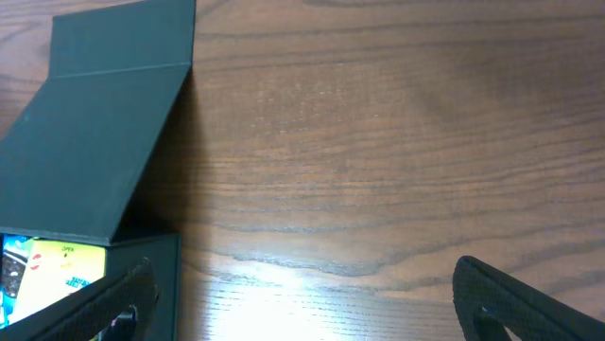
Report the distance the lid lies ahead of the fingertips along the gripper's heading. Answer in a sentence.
To be level with the lid, the gripper must still advance 19.9 cm.
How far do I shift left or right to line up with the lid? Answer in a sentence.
The side offset from the fingertips to the lid works out to 21.0 cm to the left.
